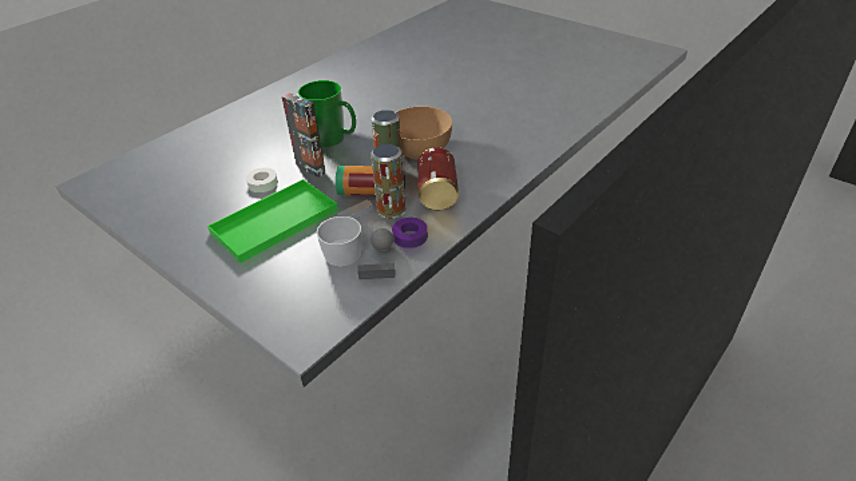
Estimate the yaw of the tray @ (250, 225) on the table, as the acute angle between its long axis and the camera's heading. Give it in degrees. around 49 deg
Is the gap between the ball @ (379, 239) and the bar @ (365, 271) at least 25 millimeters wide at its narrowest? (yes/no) yes
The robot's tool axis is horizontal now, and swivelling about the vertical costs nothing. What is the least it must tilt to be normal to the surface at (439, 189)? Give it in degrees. around 0 deg
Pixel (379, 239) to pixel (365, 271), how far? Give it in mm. around 67 millimeters
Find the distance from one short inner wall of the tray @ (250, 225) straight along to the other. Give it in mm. around 204 millimeters
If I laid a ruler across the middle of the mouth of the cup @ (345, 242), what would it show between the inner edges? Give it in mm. around 71 millimeters
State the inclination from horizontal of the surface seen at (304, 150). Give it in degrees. around 90 deg
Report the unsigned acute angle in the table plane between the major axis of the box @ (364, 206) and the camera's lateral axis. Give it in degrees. around 37 deg
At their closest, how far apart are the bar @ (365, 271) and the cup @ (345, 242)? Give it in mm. around 26 millimeters
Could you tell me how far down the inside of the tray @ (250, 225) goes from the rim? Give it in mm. around 16 millimeters
